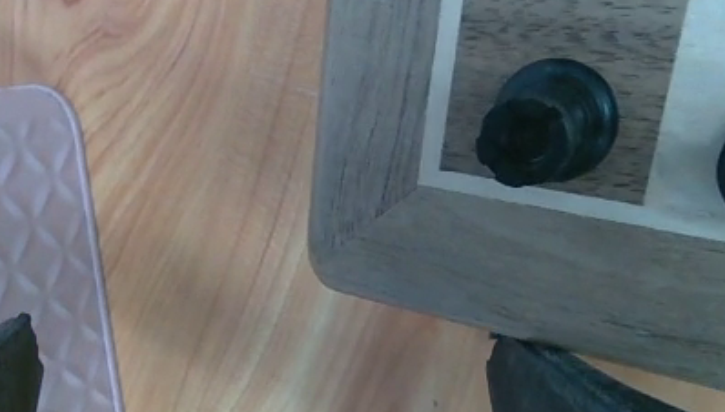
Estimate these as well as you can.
<question>Is point column 194, row 53 nearer the camera than point column 387, row 205 is?</question>
<answer>no</answer>
<question>Guess how far point column 459, row 360 is from the lens. [cm] A rough figure will do. Say it as you would aloud.</question>
<answer>sixteen centimetres</answer>
<question>How far does the camera sit from point column 633, row 46, in cm? A rough figure will do. Say it as you would aloud.</question>
<answer>twelve centimetres</answer>
<question>What depth does the camera see point column 86, row 352 at, in cm? A rough figure will do. Say it as you would aloud.</question>
<answer>nineteen centimetres</answer>
<question>camera to point column 374, row 327 distance pls
[cm] A rough figure will do. Say it as you would aloud.</question>
<answer>seventeen centimetres</answer>
<question>Any idea how far point column 266, row 141 is from point column 633, row 46, in cm? A rough figure will do. Say it as you would aloud.</question>
<answer>eight centimetres</answer>
<question>what is distance of point column 266, row 141 to the camera
[cm] A rough figure will do. Say it as you would aloud.</question>
<answer>seventeen centimetres</answer>
